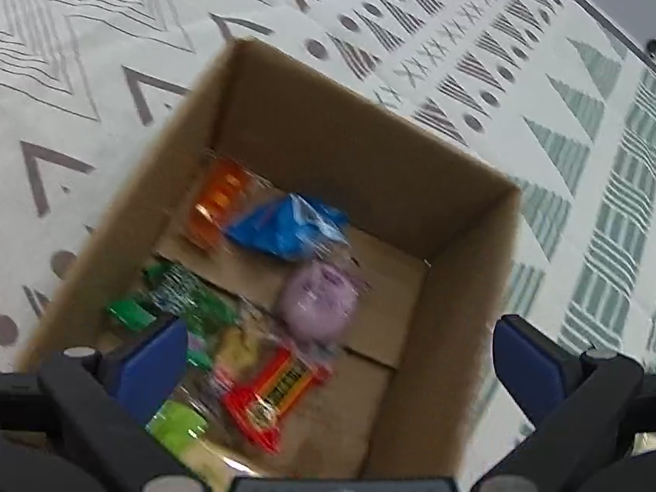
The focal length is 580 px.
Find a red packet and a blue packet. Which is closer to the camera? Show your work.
Red packet: at (275, 393), depth ≈ 24.3 cm
Blue packet: at (286, 224), depth ≈ 27.3 cm
Compare the depths: 24.3 < 27.3
Answer: red packet
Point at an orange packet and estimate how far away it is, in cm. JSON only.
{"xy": [221, 201], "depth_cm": 27.1}
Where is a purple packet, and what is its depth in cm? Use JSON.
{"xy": [321, 301], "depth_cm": 25.9}
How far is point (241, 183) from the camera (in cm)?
28.6
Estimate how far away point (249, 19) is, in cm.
38.5
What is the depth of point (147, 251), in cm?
25.5
